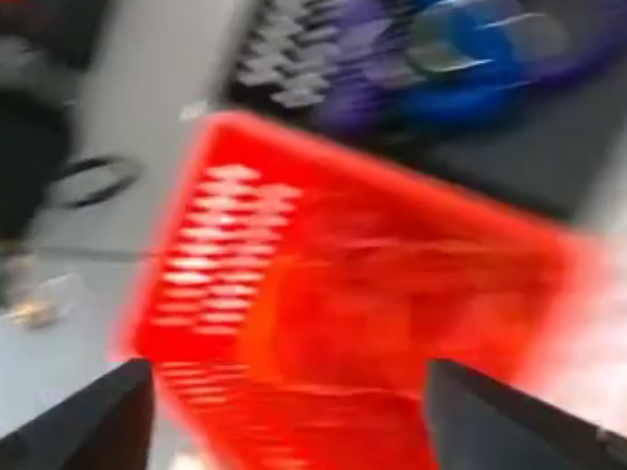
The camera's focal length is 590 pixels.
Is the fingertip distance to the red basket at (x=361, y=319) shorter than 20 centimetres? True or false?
True
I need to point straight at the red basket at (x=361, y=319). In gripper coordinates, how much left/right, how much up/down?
3.9 centimetres to the right and 4.0 centimetres down
